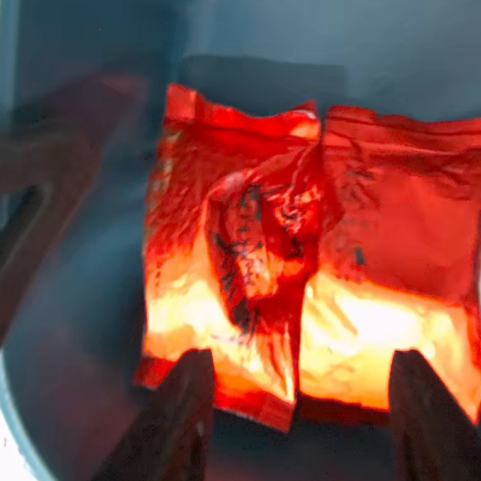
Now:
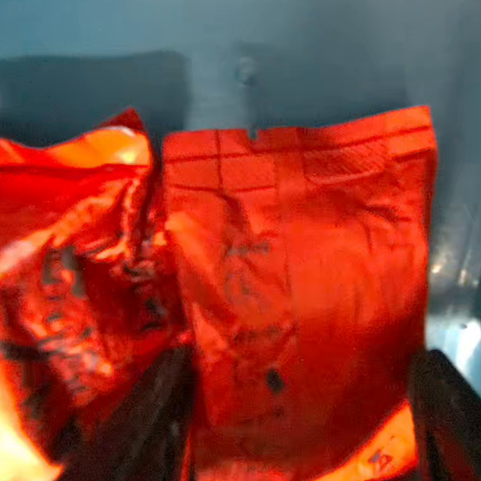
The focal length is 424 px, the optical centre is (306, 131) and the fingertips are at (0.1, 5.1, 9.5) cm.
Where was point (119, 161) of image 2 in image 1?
[299, 134]
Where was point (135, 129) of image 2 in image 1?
[313, 113]
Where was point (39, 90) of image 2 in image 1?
[246, 78]
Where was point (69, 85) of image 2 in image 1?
[266, 78]
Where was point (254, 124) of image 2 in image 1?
[382, 110]
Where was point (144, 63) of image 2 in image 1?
[316, 71]
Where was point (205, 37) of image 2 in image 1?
[355, 57]
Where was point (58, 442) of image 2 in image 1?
[235, 313]
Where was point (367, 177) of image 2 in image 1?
[450, 155]
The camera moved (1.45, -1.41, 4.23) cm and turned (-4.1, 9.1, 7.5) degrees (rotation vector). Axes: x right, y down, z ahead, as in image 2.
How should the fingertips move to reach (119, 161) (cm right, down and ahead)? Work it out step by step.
In image 1: (299, 134)
Lens distortion: small
Corrected for the turn = (299, 134) rotated by (4.1, -9.1, -7.5) degrees = (229, 109)
Shift in x = 229 - 119 = 110 px
Pixels from centre = 229 - 306 = -77 px
Depth = (focal length × move right - pixels from centre × move ahead) / shift = (424 × 1.45 - (-77) × 4.23) / 110 = (614.8 - (-325.71)) / 110 = 940.51 / 110 = 8.6 cm
Right of the camera = (x - centre x) × depth / focal length = (119 - 306) × 8.6 / 424 = -3.8 cm
Down from the camera = (y - centre y) × depth / focal length = (161 - 131) × 8.6 / 424 = 0.6 cm
From the fingertips = (right, down, depth) - fingertips = (-3.8, 0.6, 8.6) - (0.1, 5.1, 9.5) = (-3.9, -4.5, -0.9) cm
Between the fingers? no
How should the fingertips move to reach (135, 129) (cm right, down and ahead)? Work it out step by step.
In image 1: (313, 113)
Lens distortion: small
Corrected for the turn = (313, 113) rotated by (4.1, -9.1, -7.5) degrees = (241, 86)
Shift in x = 241 - 135 = 106 px
Pixels from centre = 241 - 306 = -65 px
Depth = (focal length × move right - pixels from centre × move ahead) / shift = (424 × 1.45 - (-65) × 4.23) / 106 = (614.8 - (-274.95)) / 106 = 889.75 / 106 = 8.4 cm
Right of the camera = (x - centre x) × depth / focal length = (135 - 306) × 8.4 / 424 = -3.4 cm
Down from the camera = (y - centre y) × depth / focal length = (129 - 131) × 8.4 / 424 = 0.0 cm
From the fingertips = (right, down, depth) - fingertips = (-3.4, 0.0, 8.4) - (0.1, 5.1, 9.5) = (-3.5, -5.1, -1.1) cm
Between the fingers? no
